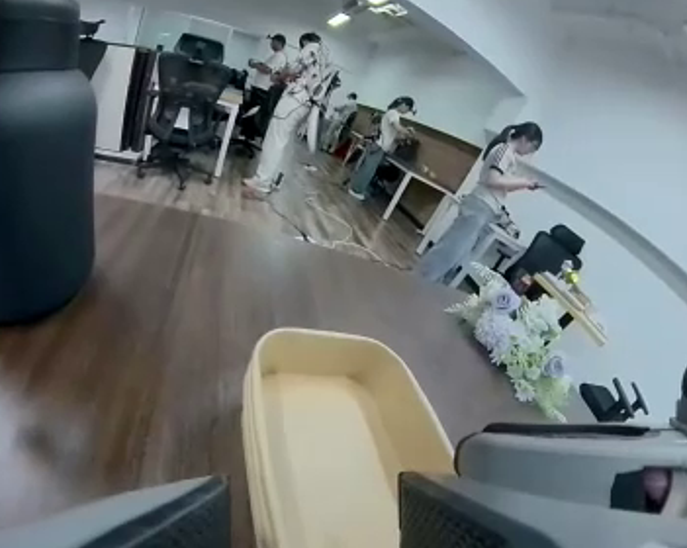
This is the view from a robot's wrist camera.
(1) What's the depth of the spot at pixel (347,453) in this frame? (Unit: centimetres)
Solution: 17.1cm
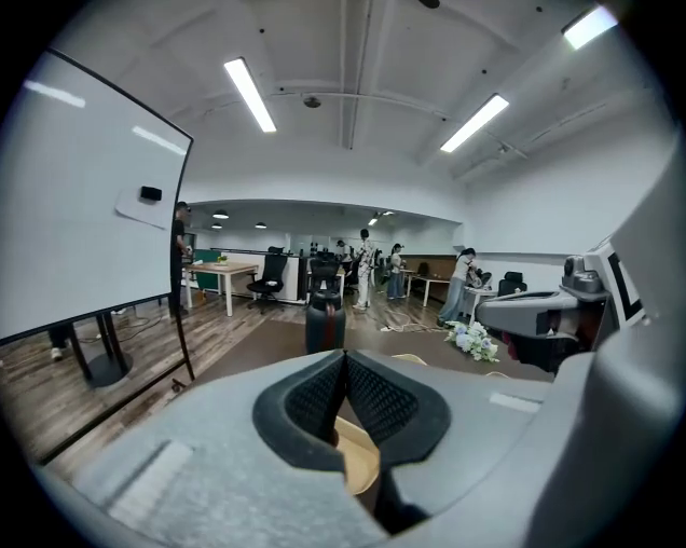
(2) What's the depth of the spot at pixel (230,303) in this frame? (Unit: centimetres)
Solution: 218.0cm
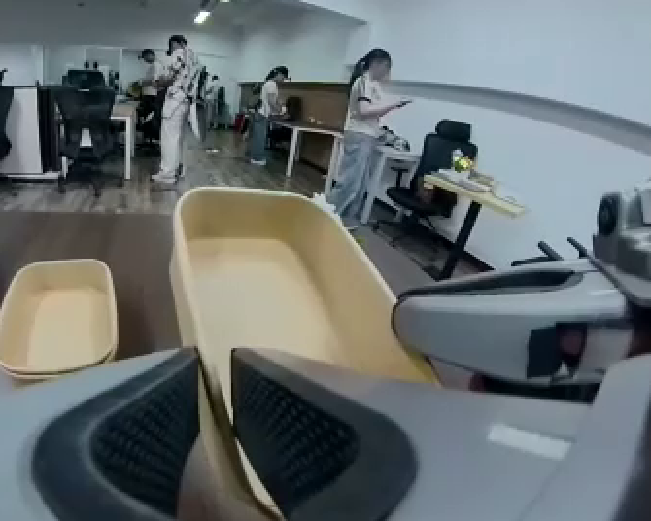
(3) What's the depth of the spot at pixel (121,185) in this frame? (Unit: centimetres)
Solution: 228.0cm
